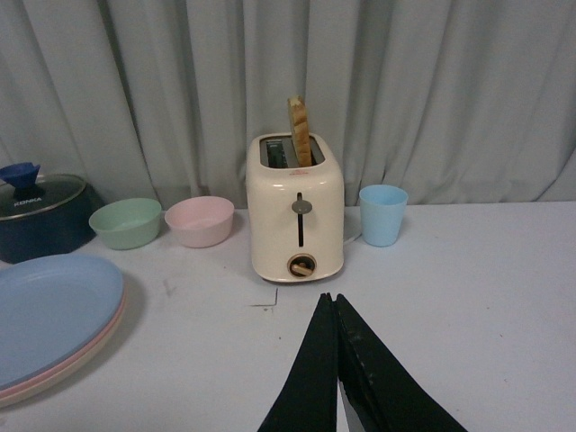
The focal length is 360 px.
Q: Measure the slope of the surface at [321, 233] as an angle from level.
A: Around 87 deg
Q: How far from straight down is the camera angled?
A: Around 60 deg
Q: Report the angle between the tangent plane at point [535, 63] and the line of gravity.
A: Around 5 deg
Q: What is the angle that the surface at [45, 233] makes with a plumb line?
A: Around 5 deg
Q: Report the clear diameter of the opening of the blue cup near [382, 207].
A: Around 7 centimetres
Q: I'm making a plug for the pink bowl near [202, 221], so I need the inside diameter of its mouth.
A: Around 11 centimetres
